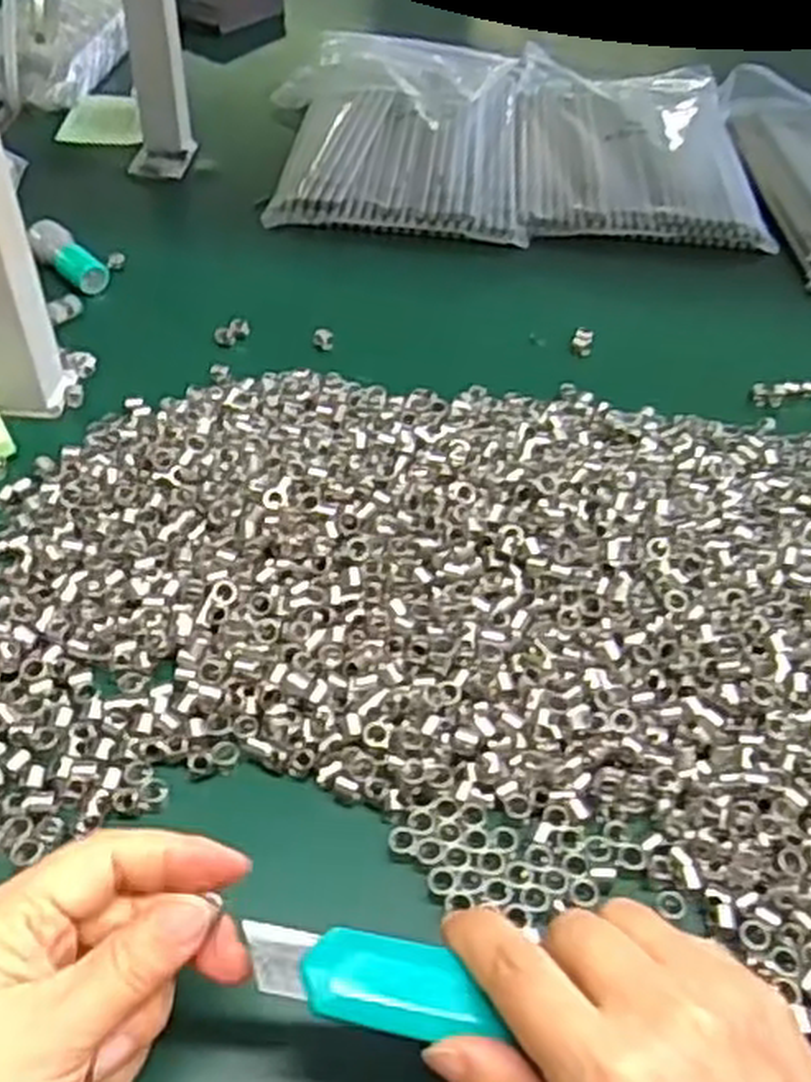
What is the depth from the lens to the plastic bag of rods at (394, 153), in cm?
81.0
